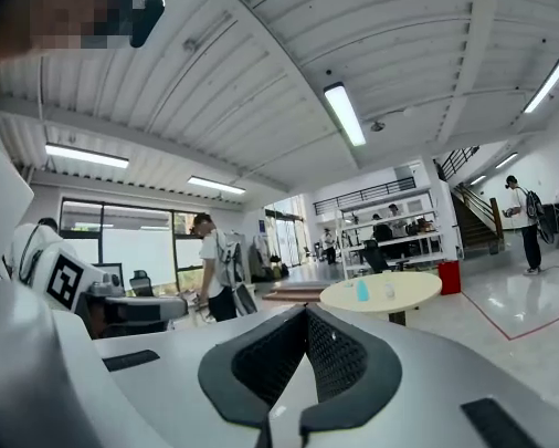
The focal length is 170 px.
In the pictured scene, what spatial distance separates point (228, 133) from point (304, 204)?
4.434m

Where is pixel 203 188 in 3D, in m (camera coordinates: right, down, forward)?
(-1.858, -0.853, 3.937)

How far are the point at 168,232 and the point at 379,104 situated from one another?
16.395 ft

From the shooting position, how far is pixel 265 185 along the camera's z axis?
3730mm

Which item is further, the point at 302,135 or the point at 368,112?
the point at 302,135

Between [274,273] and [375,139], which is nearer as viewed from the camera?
[375,139]

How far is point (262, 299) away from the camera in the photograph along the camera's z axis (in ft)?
13.567

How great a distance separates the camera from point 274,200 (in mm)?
4752

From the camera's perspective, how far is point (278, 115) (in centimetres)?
195.0

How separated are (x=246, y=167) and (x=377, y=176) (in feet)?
22.130

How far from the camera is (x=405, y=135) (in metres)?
2.311

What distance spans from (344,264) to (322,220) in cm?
353.7

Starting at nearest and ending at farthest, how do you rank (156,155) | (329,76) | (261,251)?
(329,76), (156,155), (261,251)

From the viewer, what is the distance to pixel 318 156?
10.008 feet

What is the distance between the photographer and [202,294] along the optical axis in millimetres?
1484

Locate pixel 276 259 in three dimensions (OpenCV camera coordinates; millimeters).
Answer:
(-110, 1254, 5863)

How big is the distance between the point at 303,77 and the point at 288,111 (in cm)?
63.6

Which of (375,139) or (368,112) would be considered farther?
(375,139)

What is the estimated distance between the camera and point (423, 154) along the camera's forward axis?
97.24 inches

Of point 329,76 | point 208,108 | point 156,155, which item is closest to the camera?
point 329,76

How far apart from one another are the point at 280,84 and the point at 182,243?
412.9 centimetres

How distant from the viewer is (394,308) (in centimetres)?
72.4

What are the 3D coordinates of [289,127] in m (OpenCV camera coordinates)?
(0.120, -1.385, 2.208)
